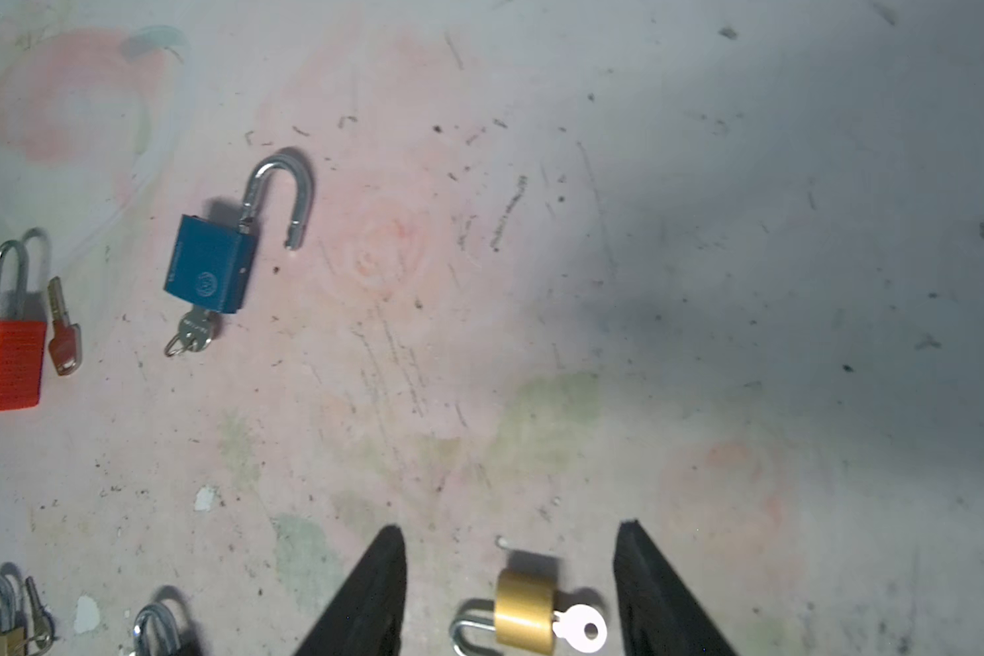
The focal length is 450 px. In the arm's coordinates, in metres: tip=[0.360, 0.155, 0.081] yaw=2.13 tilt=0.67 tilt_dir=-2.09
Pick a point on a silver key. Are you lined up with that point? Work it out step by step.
Silver key: pixel (579, 629)
Going straight down, the gripper lands at: (565, 468)
Gap right in the picture ≈ 0.004 m
Gap up in the picture ≈ -0.048 m
Picture right, in the arm's axes = (cos(yaw), sin(yaw)) = (cos(2.13), sin(2.13)) = (-0.531, 0.848)
Picture up, in the arm's axes = (-sin(yaw), cos(yaw)) = (-0.848, -0.531)
Move = gap right × picture right + gap up × picture up = 0.004 × (-0.531, 0.848) + (-0.048) × (-0.848, -0.531) = (0.039, 0.029) m
Target = tip + move = (0.360, 0.155) + (0.039, 0.029) = (0.399, 0.184) m
Distance to move = √(0.039² + 0.029²) = 0.049 m
Lined up (within 0.02 m)? 0.049 ≥ 0.02, so no
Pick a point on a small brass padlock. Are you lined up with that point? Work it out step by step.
Small brass padlock: pixel (522, 611)
Going straight down, the gripper lands at: (565, 468)
Gap right in the picture ≈ -0.013 m
Gap up in the picture ≈ -0.041 m
Picture right, in the arm's axes = (cos(yaw), sin(yaw)) = (cos(2.13), sin(2.13)) = (-0.531, 0.848)
Picture up, in the arm's axes = (-sin(yaw), cos(yaw)) = (-0.848, -0.531)
Move = gap right × picture right + gap up × picture up = -0.013 × (-0.531, 0.848) + (-0.041) × (-0.848, -0.531) = (0.042, 0.011) m
Target = tip + move = (0.360, 0.155) + (0.042, 0.011) = (0.402, 0.166) m
Distance to move = √(0.042² + 0.011²) = 0.043 m
Lined up (within 0.02 m)? 0.043 ≥ 0.02, so no
